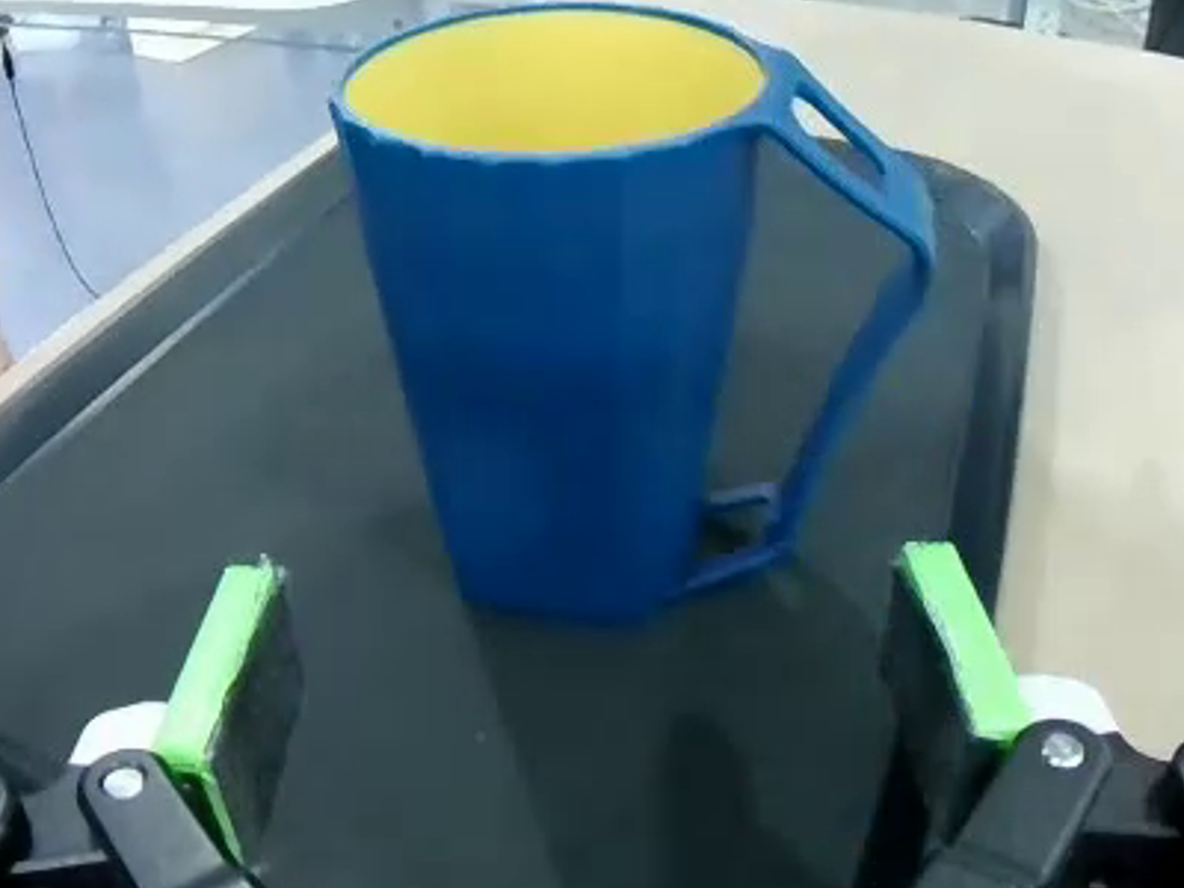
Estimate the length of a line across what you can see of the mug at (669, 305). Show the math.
Physical span ≈ 12.9 cm
Endpoints: (590, 4), (741, 577)
Span in pixels = √((741 − 590)² + (577 − 4)²) = 593 px
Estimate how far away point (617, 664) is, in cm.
22.0
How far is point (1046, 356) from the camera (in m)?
0.311
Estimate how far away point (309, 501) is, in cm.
26.3
